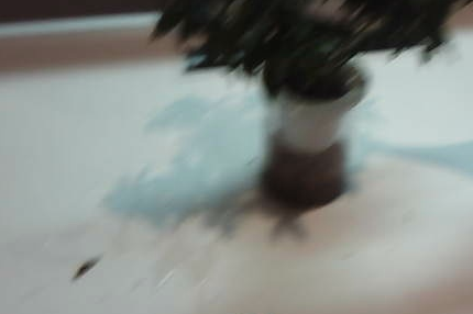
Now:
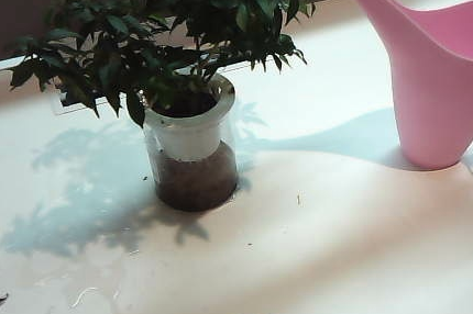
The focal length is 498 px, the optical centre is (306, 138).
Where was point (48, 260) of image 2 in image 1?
[147, 227]
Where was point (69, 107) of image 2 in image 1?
[188, 74]
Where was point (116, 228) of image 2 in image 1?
[214, 209]
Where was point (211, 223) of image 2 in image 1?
[310, 224]
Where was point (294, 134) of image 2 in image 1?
[413, 141]
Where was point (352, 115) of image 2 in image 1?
out of view
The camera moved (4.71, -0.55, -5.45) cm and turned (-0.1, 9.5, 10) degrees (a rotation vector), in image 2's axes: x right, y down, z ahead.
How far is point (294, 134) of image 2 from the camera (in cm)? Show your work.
Same point in image 1: (413, 141)
Lens distortion: small
Corrected for the turn = (413, 141) rotated by (0.1, -9.5, -10) degrees = (328, 129)
Disparity in x = 328 - 294 = 34 px
Pixels from centre = 328 - 306 = 22 px
Depth = (focal length * move right - pixels from centre * move ahead) / disparity = (498 * 4.71 - 22 * (-5.45)) / 34 = (2345.58 - (-119.9)) / 34 = 2465.48 / 34 = 72.5 cm
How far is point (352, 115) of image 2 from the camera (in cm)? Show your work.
Same point in image 1: out of view, so can't triangulate
Depth ~ 75.7 cm
